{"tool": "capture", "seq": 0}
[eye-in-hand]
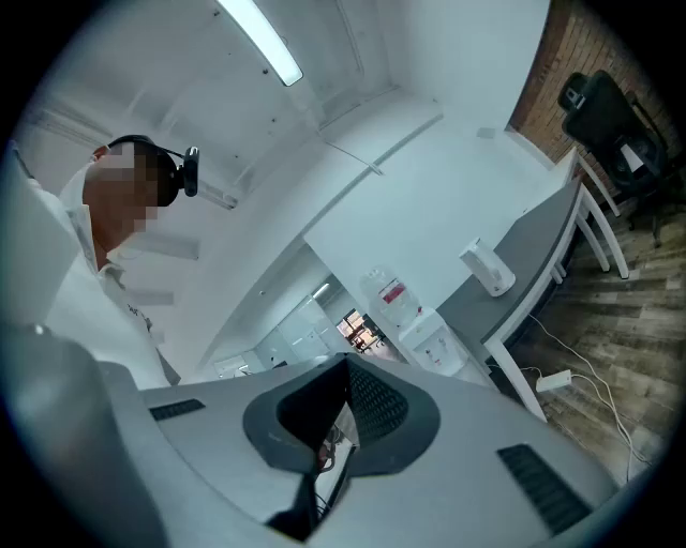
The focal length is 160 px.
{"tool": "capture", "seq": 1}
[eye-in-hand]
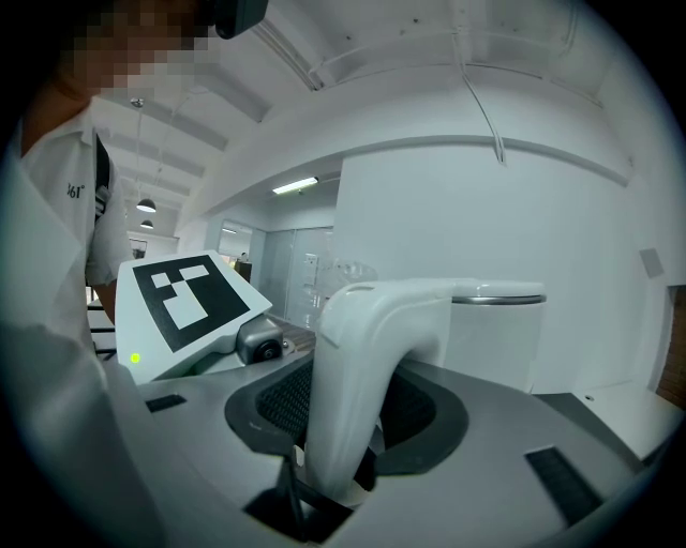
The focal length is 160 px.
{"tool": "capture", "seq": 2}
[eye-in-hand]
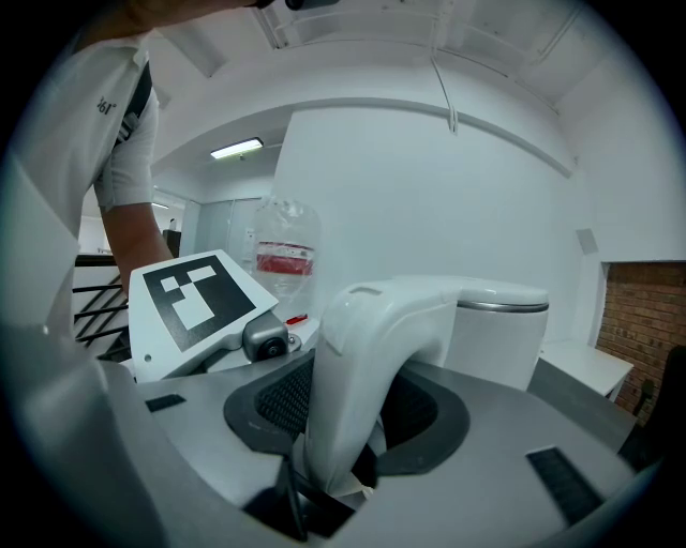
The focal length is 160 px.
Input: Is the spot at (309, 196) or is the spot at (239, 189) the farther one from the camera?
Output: That's the spot at (239, 189).
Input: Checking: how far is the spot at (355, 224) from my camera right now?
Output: Its depth is about 2.5 feet.
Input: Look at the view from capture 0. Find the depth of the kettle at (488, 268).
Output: The kettle at (488, 268) sits about 1.6 feet away.
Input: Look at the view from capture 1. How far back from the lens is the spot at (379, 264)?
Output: I'd say 2.9 feet.
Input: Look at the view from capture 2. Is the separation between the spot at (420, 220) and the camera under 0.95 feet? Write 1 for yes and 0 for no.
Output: 0
